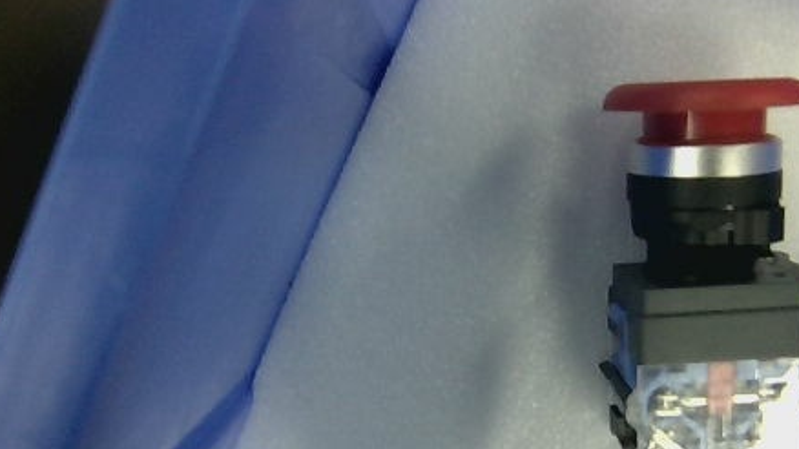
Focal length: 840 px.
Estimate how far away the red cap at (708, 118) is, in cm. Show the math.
Real size: about 1.2 cm
Endpoints: (707, 80), (709, 142)
Size in the image = sqrt((709 - 707)^2 + (142 - 80)^2) = 62 px
Distance = focal length * real size / size in the image = 840 * 1.2 / 62 = 16.3 cm
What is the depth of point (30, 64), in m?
0.20
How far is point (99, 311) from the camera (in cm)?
8.4
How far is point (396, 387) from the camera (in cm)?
20.3
